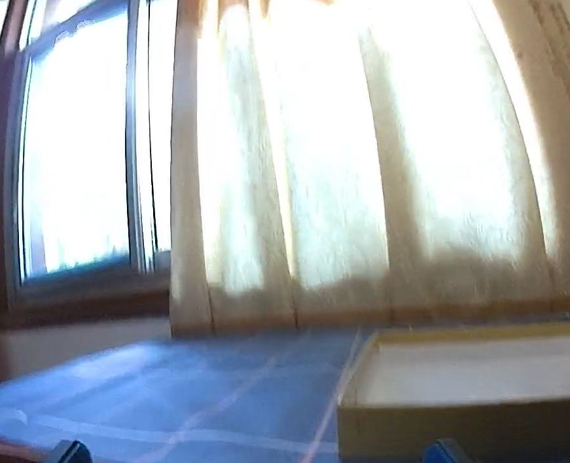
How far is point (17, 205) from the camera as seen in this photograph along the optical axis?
1132 mm

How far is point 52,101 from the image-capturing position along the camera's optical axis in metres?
1.170

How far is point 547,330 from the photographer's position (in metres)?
0.365

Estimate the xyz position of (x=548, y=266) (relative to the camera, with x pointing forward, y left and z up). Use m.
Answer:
(0.614, -0.478, -0.033)

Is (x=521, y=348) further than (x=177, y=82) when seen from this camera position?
No

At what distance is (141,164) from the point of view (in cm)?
98.6

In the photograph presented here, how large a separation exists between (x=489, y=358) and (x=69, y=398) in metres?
0.426

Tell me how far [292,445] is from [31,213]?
50.31 inches

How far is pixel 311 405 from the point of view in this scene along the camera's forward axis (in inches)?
10.86

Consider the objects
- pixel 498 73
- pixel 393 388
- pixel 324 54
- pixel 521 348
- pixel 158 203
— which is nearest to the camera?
pixel 393 388

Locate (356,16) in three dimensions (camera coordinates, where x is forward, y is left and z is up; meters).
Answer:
(0.716, -0.145, 0.442)

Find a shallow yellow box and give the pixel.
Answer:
(542, 398)

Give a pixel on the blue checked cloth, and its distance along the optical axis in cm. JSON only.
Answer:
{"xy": [163, 398], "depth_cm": 31.5}

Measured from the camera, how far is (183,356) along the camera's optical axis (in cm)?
53.3

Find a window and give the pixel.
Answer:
(84, 143)

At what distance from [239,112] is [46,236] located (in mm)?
778

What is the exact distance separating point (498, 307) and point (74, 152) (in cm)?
118.1

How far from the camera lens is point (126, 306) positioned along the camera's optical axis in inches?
34.20

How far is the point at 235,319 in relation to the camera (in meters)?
0.771

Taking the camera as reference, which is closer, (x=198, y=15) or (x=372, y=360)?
(x=372, y=360)
